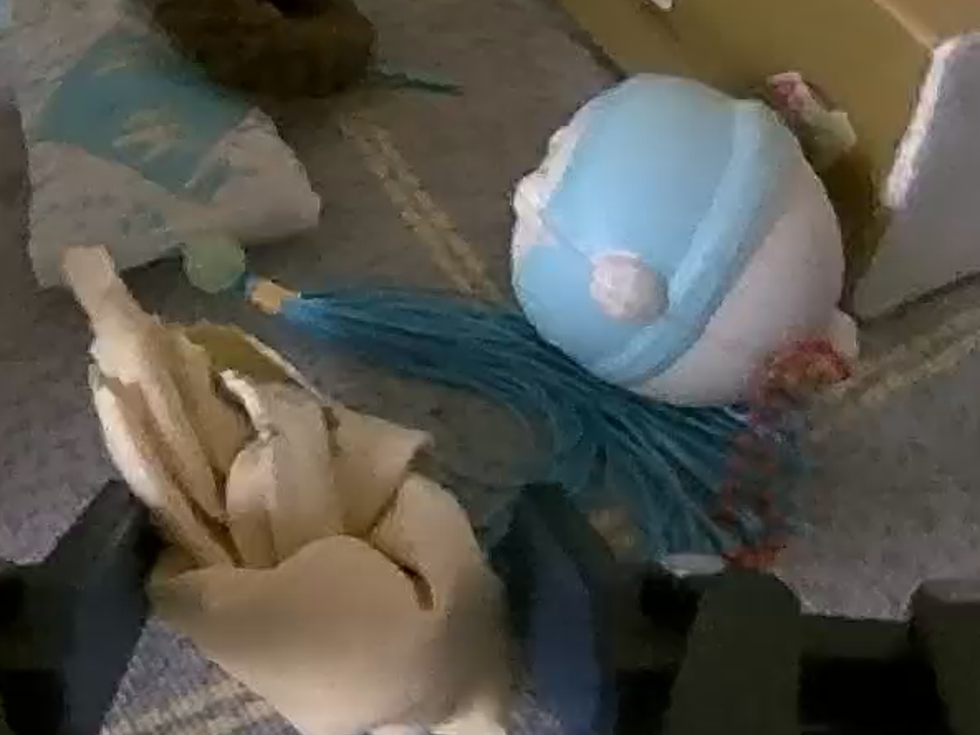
- Along the camera's axes, how far is it from the cream cloth @ (328, 573) to the blue-and-white plush @ (677, 252) in each of left/right, up/down and forward/back? Measure in inches.
- 1.8 in to the right / 1.3 in up / 1.0 in forward.
- The blue-and-white plush narrower than 0.7 in? Reply YES or NO.
- NO.
- Relative to the cream cloth @ (328, 573), how far left/right, up/down and forward/back is the brown scrunchie @ (272, 28), using the camera's directions? Measure in inches.
- 0.4 in to the left / 2.8 in up / 3.3 in forward.
